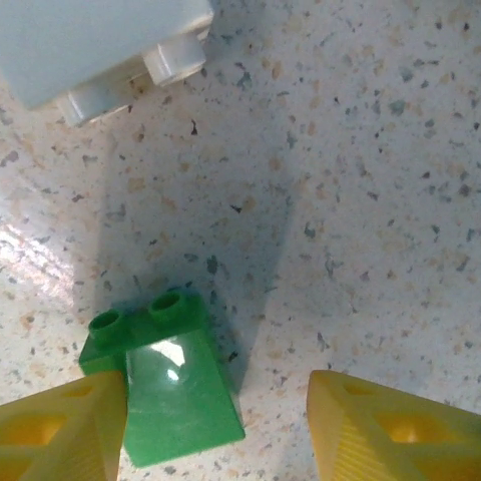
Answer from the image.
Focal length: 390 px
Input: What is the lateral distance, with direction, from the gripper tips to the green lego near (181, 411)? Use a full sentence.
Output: Taken left-right from the claw, the green lego near (181, 411) is located 0.9 cm left.
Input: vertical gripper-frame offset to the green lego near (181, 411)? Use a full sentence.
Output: On the wrist cam picture, the green lego near (181, 411) is away from where the fingers aim, vertically, by 0.9 cm down.
